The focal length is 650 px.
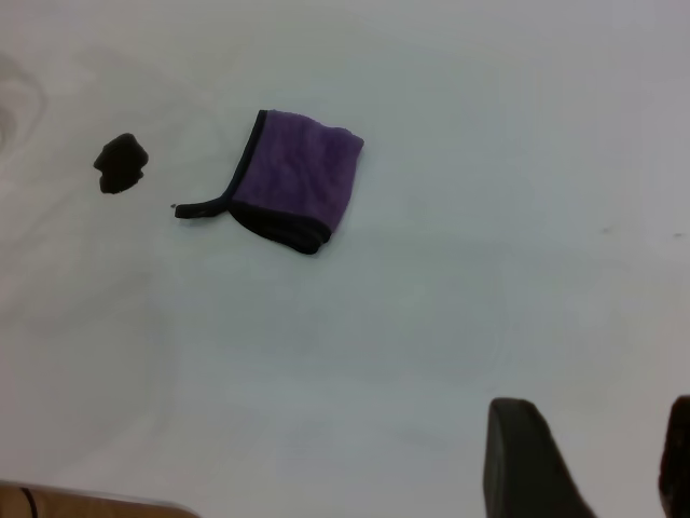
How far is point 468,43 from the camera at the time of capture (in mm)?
686

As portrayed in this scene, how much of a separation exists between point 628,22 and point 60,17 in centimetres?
60.3

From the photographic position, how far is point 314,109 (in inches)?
25.35

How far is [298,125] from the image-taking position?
61.6 centimetres

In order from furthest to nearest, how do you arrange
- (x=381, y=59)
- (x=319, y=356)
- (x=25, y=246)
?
1. (x=381, y=59)
2. (x=25, y=246)
3. (x=319, y=356)

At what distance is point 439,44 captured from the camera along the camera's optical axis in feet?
2.25

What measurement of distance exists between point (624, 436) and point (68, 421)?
0.41 m

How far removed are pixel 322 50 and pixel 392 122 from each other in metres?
0.12

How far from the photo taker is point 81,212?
586 millimetres

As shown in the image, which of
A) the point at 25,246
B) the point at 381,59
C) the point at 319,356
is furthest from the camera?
the point at 381,59

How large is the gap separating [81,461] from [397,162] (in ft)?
1.19

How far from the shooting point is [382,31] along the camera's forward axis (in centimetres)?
69.5

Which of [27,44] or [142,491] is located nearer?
[142,491]

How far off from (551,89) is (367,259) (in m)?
0.27

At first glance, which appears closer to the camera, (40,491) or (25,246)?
(40,491)

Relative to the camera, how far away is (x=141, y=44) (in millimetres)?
689

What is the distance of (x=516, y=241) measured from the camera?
1.859 ft

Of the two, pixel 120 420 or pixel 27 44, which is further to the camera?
pixel 27 44

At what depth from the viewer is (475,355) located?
51.5cm

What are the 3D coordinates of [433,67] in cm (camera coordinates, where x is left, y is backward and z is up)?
(-9.6, -67.0, 20.0)

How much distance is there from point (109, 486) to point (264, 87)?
394mm

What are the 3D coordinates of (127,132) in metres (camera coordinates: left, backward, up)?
(0.202, -0.631, 0.127)

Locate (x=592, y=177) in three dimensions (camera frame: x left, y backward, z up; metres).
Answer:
(-0.230, -0.599, 0.079)
